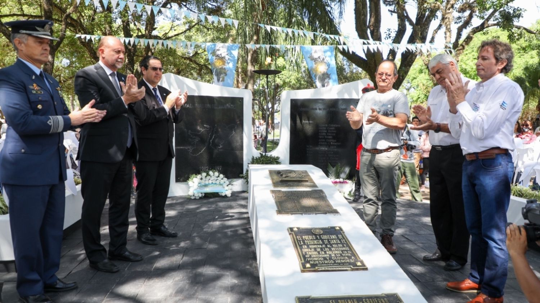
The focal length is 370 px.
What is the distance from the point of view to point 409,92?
103 feet

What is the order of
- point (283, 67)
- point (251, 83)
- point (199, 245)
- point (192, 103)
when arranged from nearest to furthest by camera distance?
point (199, 245)
point (192, 103)
point (251, 83)
point (283, 67)

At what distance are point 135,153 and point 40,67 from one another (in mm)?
1110

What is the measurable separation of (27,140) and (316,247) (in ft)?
7.55

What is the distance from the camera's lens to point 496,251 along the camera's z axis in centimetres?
275

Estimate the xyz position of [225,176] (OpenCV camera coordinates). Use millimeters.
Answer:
(-892, 499, 7480)

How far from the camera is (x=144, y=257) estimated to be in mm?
3896

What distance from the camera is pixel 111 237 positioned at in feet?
12.2

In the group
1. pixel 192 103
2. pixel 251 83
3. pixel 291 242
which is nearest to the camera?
pixel 291 242

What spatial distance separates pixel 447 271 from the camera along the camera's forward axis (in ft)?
11.7

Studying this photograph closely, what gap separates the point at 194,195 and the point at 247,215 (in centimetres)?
161

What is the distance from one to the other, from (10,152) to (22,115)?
1.04 feet

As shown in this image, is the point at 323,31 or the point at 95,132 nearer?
the point at 95,132

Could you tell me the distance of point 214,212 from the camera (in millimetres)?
5828

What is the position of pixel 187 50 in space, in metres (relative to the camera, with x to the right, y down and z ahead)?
(-4.51, -5.54, 20.28)

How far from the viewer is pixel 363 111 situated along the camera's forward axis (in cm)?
416

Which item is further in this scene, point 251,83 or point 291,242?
point 251,83

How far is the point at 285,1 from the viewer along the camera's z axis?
482 inches

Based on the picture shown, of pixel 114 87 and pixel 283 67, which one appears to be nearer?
pixel 114 87

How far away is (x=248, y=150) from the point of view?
7.59m

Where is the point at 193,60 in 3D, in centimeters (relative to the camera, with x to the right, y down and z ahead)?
(-409, -482, 1970)

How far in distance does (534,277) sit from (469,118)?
123 cm

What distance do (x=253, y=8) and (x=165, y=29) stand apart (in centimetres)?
1258
